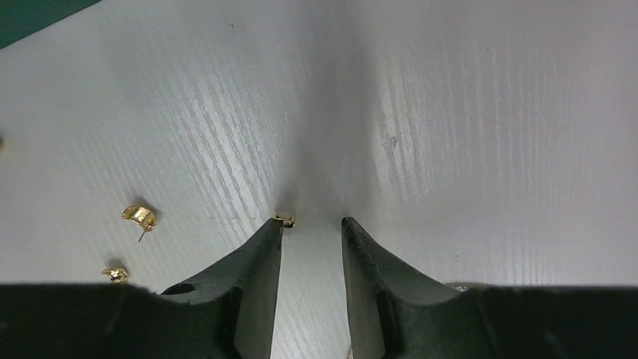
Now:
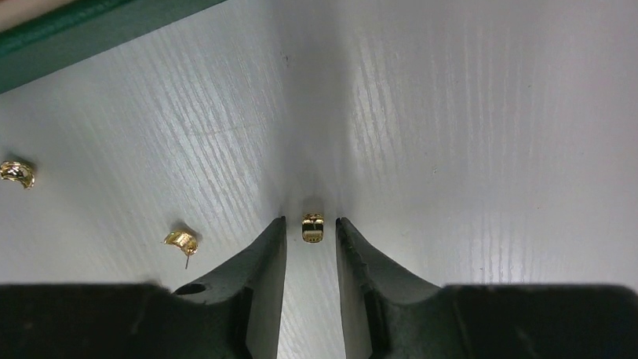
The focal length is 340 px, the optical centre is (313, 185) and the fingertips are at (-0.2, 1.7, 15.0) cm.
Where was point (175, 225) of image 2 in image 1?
[134, 200]
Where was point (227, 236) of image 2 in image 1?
[188, 215]
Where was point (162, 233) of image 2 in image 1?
[122, 208]
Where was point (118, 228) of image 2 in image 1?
[82, 204]
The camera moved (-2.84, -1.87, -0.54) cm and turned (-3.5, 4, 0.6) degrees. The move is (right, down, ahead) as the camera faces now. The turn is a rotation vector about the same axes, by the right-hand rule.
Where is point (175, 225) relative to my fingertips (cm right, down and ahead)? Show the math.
Match in image 1: (134, 200)
Lens distortion: small
Corrected for the turn = (134, 200) rotated by (3.5, -4, -0.6) degrees = (103, 181)
Shift in x = 103 - 175 = -72 px
Pixels from centre = 103 - 313 = -210 px
Depth = (focal length * move right - pixels from centre * move ahead) / shift = (340 * (-2.84) - (-210) * (-0.54)) / (-72) = (-965.6 - 113.4) / (-72) = -1079 / (-72) = 15.0 cm
Right of the camera = (x - centre x) * depth / focal length = (175 - 313) * 15.0 / 340 = -6.1 cm
Down from the camera = (y - centre y) * depth / focal length = (225 - 185) * 15.0 / 340 = 1.8 cm
From the fingertips = (right, down, depth) - fingertips = (-6.1, 1.8, 15.0) - (-0.2, 1.7, 15.0) = (-5.9, 0.1, 0.0) cm
Would the fingertips close on that exact spot? no
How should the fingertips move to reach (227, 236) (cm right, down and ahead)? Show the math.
Match in image 1: (188, 215)
Lens distortion: small
Corrected for the turn = (188, 215) rotated by (3.5, -4, -0.6) degrees = (161, 196)
Shift in x = 161 - 227 = -66 px
Pixels from centre = 161 - 313 = -152 px
Depth = (focal length * move right - pixels from centre * move ahead) / shift = (340 * (-2.84) - (-152) * (-0.54)) / (-66) = (-965.6 - 82.08) / (-66) = -1047.68 / (-66) = 15.9 cm
Right of the camera = (x - centre x) * depth / focal length = (227 - 313) * 15.9 / 340 = -4.0 cm
Down from the camera = (y - centre y) * depth / focal length = (236 - 185) * 15.9 / 340 = 2.4 cm
From the fingertips = (right, down, depth) - fingertips = (-4.0, 2.4, 15.9) - (-0.2, 1.7, 15.0) = (-3.8, 0.7, 0.9) cm
Would the fingertips close on that exact spot? maybe
